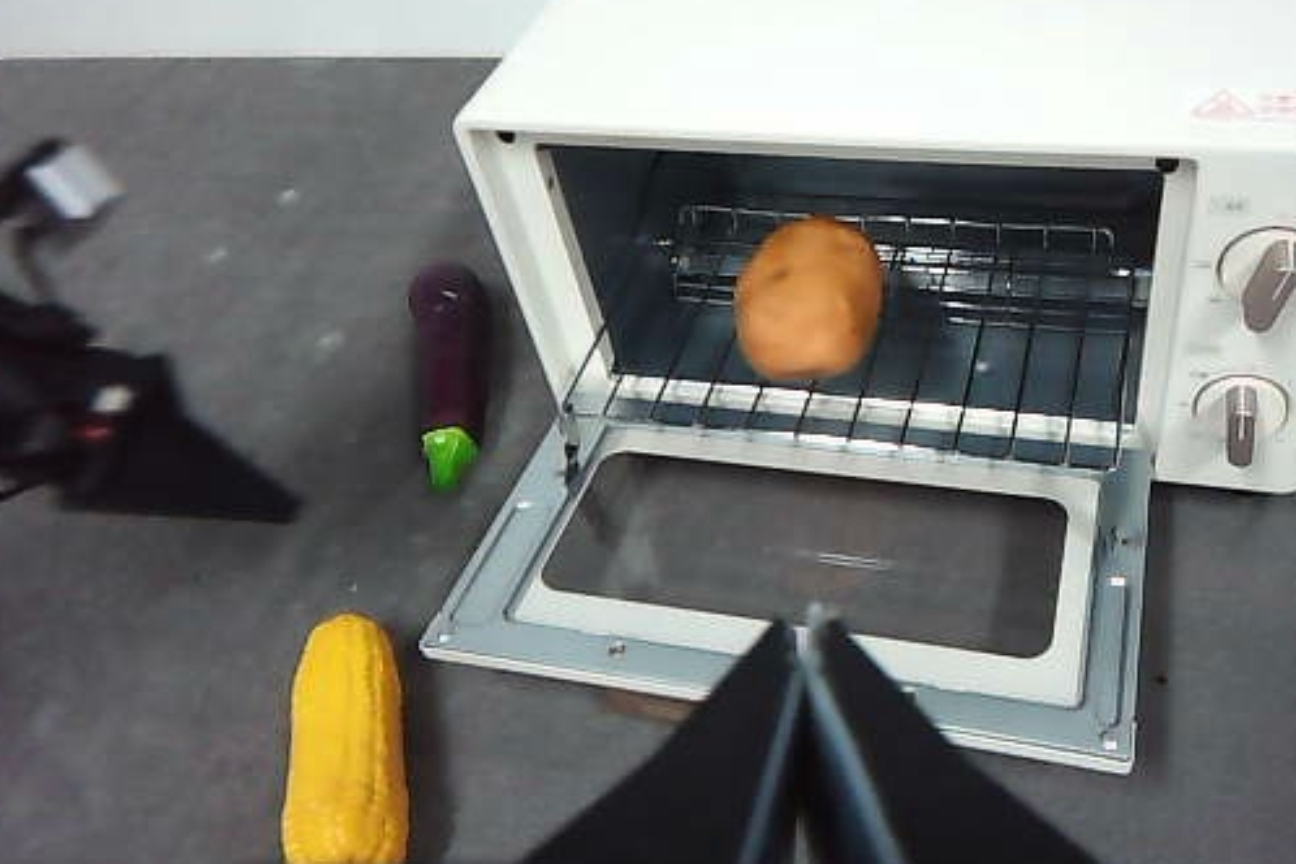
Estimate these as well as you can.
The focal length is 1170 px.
Prompt: What distance is there between the purple eggplant at (446, 368) and the yellow corn cob at (344, 742) (cm)? Tell me briefly.
Response: My estimate is 23.1 centimeters.

Prompt: Length of the straight line joining the orange-brown potato at (813, 295) and the cream-white oven at (1003, 6) (cm)? Tell me briefly.
Response: Approximately 14.9 centimeters.

Prompt: width of the orange-brown potato (cm)? Tell me briefly.
Response: About 6.5 centimeters.

Prompt: Work out whether the purple eggplant or the cream-white oven is the more distant one. Tell me briefly.
Response: The purple eggplant lies farther out.

